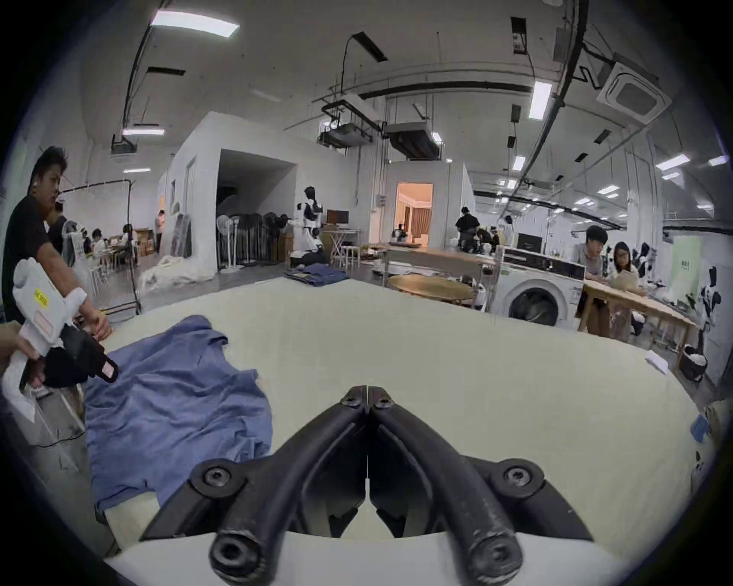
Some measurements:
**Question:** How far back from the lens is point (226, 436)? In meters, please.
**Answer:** 0.2 metres

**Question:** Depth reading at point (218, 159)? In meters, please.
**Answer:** 2.8 metres

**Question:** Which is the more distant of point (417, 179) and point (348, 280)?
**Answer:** point (417, 179)

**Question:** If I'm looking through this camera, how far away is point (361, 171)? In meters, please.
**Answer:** 5.8 metres

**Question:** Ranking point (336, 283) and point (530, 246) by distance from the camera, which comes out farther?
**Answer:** point (530, 246)

